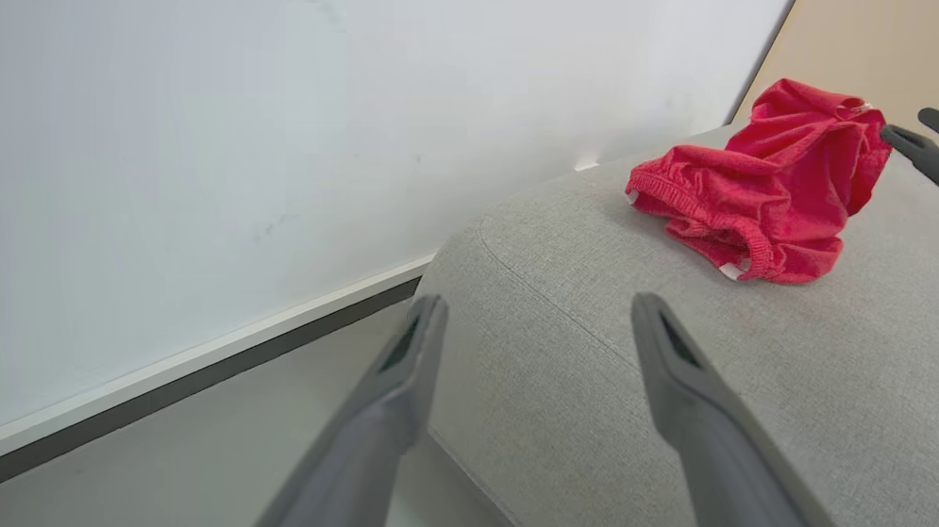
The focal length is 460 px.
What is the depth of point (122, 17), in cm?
31.5
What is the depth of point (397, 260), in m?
0.707
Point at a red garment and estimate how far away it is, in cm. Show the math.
Position in the image: (756, 198)
Opposite edges: (707, 257), (818, 90)
Span in the image = sqrt((818 - 707)^2 + (257 - 90)^2) = 201 px
Physical span: about 16.0 cm
Depth = focal length * physical span / span in the image = 460 * 16.0 / 201 = 36.6 cm
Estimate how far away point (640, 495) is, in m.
0.318
